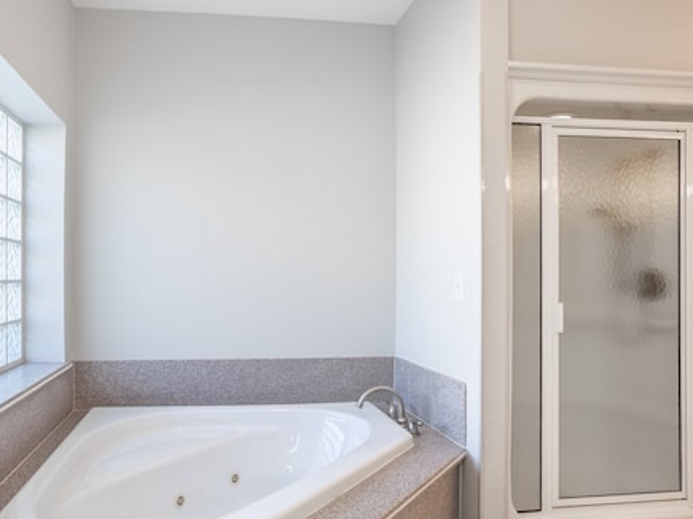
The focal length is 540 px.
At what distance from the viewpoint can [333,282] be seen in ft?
9.22

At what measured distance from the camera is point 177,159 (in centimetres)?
265

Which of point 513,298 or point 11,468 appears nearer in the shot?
point 11,468

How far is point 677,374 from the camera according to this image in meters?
2.35

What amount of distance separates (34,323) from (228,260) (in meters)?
0.96

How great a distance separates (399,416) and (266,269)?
3.16 feet

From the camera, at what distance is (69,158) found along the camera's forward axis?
2466 mm

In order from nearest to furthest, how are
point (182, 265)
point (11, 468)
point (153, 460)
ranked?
point (11, 468) → point (153, 460) → point (182, 265)

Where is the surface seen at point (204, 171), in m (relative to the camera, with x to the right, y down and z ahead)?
(-0.72, -0.44, 2.68)

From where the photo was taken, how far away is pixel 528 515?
7.09ft

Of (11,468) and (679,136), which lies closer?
(11,468)

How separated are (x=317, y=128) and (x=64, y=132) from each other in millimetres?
1225

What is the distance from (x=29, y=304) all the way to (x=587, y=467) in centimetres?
252

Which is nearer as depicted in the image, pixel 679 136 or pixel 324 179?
pixel 679 136

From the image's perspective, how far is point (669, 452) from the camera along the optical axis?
234cm

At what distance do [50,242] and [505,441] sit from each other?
2.13m

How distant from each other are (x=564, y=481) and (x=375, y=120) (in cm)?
189

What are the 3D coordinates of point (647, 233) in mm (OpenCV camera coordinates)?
(1208, -102, 2325)

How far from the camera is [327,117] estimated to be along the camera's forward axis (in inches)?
111

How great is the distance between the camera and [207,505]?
221 centimetres

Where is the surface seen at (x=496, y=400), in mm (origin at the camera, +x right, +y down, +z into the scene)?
(549, 526, 2053)

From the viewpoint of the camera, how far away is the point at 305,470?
2.39 metres

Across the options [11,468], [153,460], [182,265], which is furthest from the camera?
[182,265]
